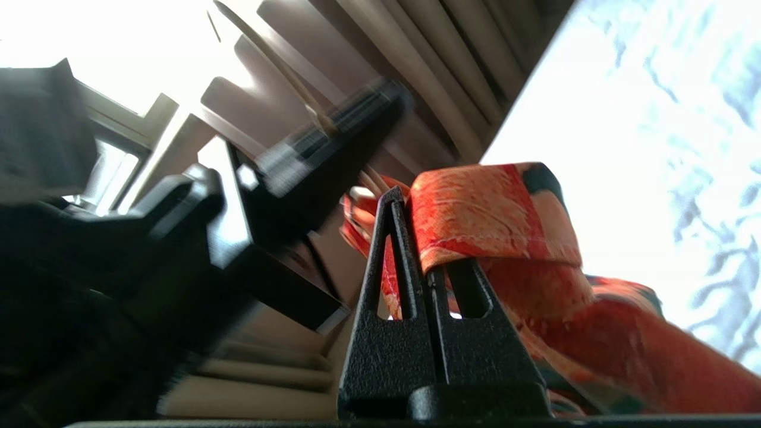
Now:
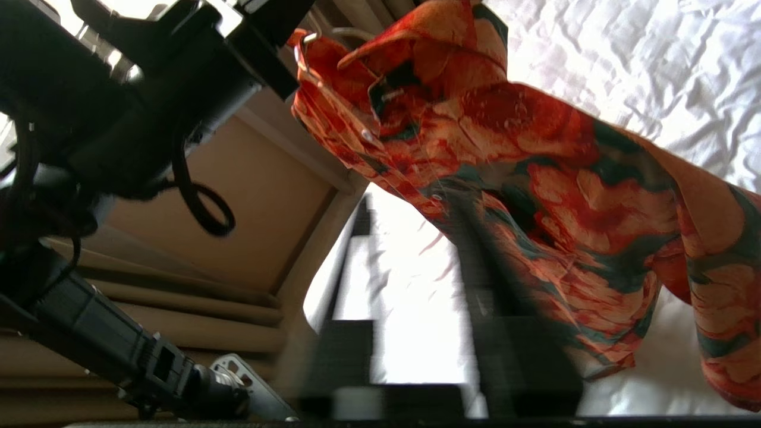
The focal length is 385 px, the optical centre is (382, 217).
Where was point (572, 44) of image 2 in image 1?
[666, 95]
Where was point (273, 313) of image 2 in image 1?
[323, 377]
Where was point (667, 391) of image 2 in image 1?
out of view
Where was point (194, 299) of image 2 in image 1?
[242, 366]
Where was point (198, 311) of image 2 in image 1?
[246, 378]
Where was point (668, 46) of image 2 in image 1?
out of view
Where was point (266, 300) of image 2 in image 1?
[317, 363]
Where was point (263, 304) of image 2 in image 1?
[313, 366]
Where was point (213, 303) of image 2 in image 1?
[262, 369]
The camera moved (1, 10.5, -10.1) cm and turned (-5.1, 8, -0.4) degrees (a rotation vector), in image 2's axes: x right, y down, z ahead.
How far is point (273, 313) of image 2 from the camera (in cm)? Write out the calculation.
In image 1: (323, 377)
Lens distortion: small
Without the rotation = (323, 377) rotated by (5.1, -8, 0.4) degrees = (268, 342)
Parallax in y = 342 - 313 = 29 px
Pixels from centre = 342 - 217 = 125 px
Depth = (focal length * move down - pixels from centre * move ahead) / parallax = (385 * 10.5 - 125 * (-10.1)) / 29 = (4042.5 - (-1262.5)) / 29 = 5305 / 29 = 182.9 cm
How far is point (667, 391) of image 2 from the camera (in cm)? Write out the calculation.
In image 1: out of view, so can't triangulate
Depth by eye ~ 61.7 cm
